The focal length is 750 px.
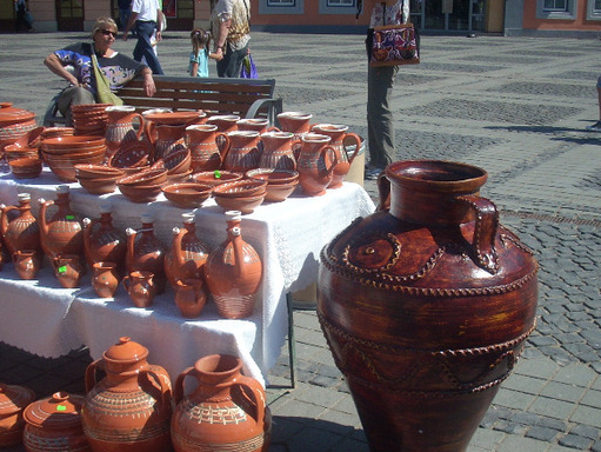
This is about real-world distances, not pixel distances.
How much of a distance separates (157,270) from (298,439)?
3.11ft

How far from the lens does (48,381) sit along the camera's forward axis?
12.4 feet

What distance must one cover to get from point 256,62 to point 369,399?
48.9ft

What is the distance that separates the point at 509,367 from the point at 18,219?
2282mm

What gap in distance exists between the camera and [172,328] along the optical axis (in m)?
3.02

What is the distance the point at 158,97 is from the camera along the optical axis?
236 inches

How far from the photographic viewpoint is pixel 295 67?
16236 millimetres

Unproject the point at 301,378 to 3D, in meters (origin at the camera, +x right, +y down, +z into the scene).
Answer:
(0.01, 0.77, 3.78)

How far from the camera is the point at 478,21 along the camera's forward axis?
1118 inches

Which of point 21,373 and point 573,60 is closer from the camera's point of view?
point 21,373

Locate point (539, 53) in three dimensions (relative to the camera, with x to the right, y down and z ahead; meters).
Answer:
(6.69, -4.83, 21.02)

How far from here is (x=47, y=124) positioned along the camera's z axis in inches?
220

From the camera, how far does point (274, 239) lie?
315 cm

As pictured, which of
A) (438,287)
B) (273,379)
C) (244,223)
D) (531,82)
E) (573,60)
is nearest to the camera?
(438,287)

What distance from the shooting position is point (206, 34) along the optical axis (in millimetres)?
8207

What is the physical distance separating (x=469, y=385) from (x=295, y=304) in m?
1.50

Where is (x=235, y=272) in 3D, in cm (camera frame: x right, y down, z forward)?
(-25, 18, 293)

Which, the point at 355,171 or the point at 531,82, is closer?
the point at 355,171

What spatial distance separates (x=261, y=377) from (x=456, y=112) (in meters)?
8.72

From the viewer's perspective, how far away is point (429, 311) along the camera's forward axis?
247 centimetres

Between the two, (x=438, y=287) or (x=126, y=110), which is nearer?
(x=438, y=287)

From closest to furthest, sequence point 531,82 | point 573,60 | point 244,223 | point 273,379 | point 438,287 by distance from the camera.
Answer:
1. point 438,287
2. point 244,223
3. point 273,379
4. point 531,82
5. point 573,60

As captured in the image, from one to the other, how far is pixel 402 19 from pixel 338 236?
13.2 ft
